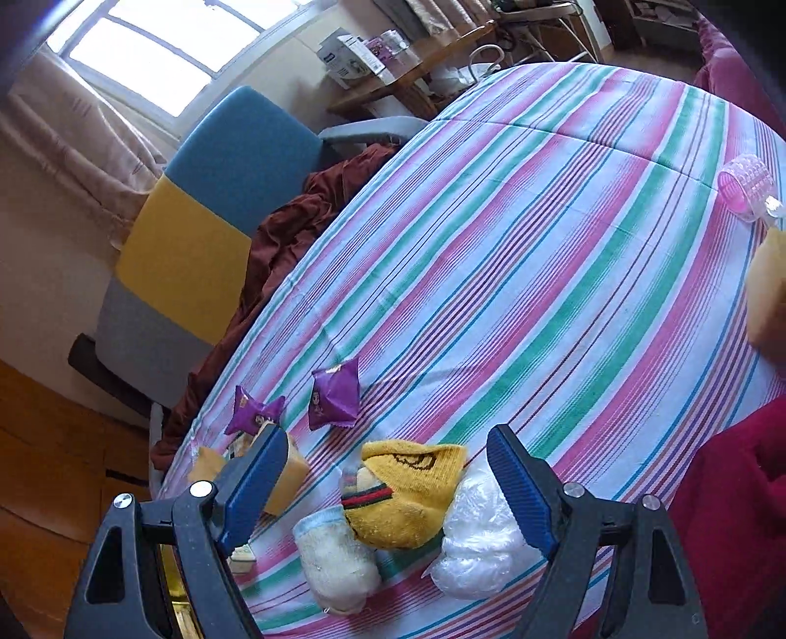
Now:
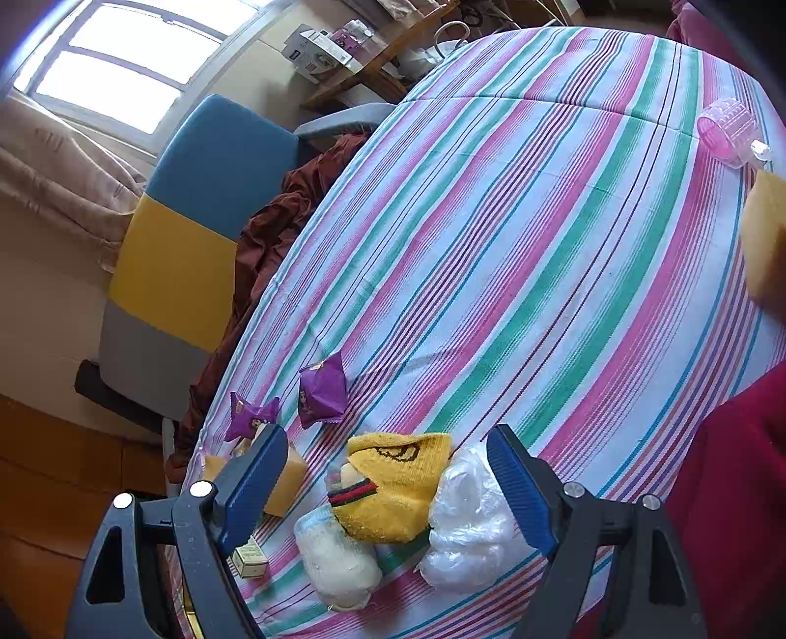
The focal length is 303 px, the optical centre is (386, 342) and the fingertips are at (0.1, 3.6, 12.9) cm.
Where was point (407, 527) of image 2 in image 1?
[418, 534]
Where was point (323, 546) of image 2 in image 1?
[326, 548]
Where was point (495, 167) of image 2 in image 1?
[526, 197]
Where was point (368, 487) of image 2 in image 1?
[383, 492]
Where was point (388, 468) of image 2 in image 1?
[405, 475]
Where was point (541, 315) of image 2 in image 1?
[560, 342]
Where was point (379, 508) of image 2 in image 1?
[393, 513]
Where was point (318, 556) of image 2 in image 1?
[320, 557]
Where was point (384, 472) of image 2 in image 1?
[400, 478]
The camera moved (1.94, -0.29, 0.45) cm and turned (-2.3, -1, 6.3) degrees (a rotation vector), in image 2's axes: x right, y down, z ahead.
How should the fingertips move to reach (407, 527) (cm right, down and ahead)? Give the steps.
Same point in image 1: (418, 534)
Lens distortion: too large to triangulate
Depth by eye: about 13.5 cm
Right of the camera: about 1.1 cm
Down from the camera: about 9.5 cm
Offset = (right, down, depth) - fingertips = (1.1, 9.5, 13.5) - (0.1, 3.6, 12.9) = (1.0, 5.9, 0.6) cm
Would the fingertips close on that exact spot? no
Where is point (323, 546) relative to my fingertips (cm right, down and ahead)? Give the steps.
Same point in image 1: (326, 548)
Lens distortion: too large to triangulate
Depth by eye: about 15.7 cm
Right of the camera: about -4.0 cm
Down from the camera: about 12.9 cm
Offset = (right, down, depth) - fingertips = (-4.0, 12.9, 15.7) - (0.1, 3.6, 12.9) = (-4.1, 9.3, 2.8) cm
Would the fingertips close on that exact spot? no
